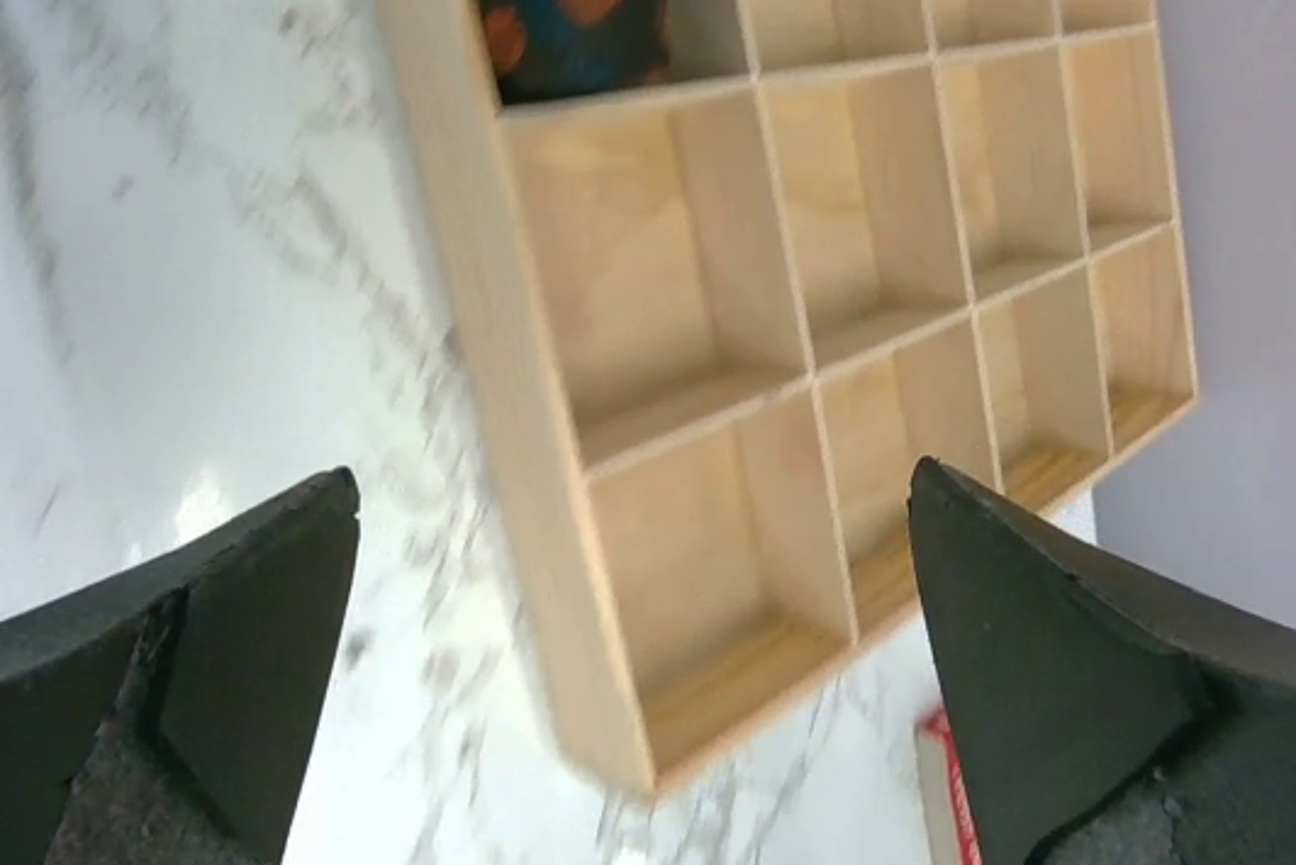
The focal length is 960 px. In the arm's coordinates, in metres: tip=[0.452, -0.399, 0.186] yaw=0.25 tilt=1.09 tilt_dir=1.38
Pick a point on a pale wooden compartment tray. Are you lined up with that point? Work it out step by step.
Pale wooden compartment tray: pixel (875, 244)
Where the gripper would land if lowered straight down: (277, 458)
Error right in the image: about 0.268 m
Error up in the image: about 0.092 m
Image right, in the arm's axes = (cos(yaw), sin(yaw)) = (cos(0.25), sin(0.25)) = (0.969, 0.247)
Image up, in the arm's axes = (-sin(yaw), cos(yaw)) = (-0.247, 0.969)
Move = error right * image right + error up * image up = 0.268 * (0.969, 0.247) + 0.092 * (-0.247, 0.969) = (0.237, 0.155) m
New position = tip + move = (0.452, -0.399) + (0.237, 0.155) = (0.689, -0.244) m
Length of the move = sqrt(0.237^2 + 0.155^2) = 0.283 m
Lined up (within 0.02 m)? 0.283 >= 0.02, so no
